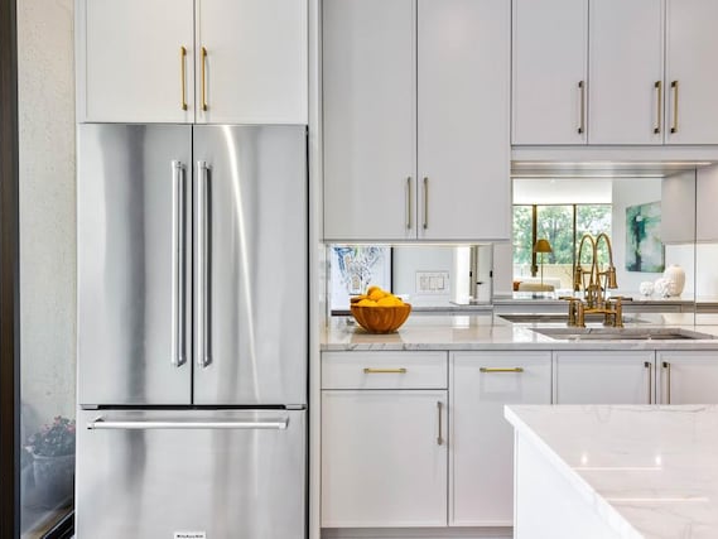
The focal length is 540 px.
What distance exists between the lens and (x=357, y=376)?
2225 mm

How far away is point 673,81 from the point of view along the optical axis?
8.04 ft

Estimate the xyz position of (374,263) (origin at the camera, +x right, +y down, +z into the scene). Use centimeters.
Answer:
(8, -3, 278)

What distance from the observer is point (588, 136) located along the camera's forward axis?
8.13ft

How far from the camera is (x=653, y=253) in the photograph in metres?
2.86

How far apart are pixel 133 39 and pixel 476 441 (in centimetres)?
209

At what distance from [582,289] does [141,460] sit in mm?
2209

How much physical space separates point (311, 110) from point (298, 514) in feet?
5.04

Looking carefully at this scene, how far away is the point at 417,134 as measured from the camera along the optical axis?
2.46 metres

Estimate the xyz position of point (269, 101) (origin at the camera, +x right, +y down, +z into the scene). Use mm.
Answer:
(-344, -645, 2086)

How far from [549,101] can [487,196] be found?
0.51 m

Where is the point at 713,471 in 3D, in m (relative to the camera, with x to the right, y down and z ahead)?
(0.58, 0.33, 0.89)

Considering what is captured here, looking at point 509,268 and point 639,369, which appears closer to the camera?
point 639,369

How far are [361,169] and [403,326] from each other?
2.71 ft

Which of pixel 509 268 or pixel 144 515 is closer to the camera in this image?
pixel 144 515

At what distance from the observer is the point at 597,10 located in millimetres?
2447

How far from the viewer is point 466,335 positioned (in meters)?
2.44

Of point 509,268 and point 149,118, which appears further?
point 509,268

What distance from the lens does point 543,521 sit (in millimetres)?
1116

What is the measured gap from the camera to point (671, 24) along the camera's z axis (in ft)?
8.03

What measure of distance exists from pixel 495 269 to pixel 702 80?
1258mm
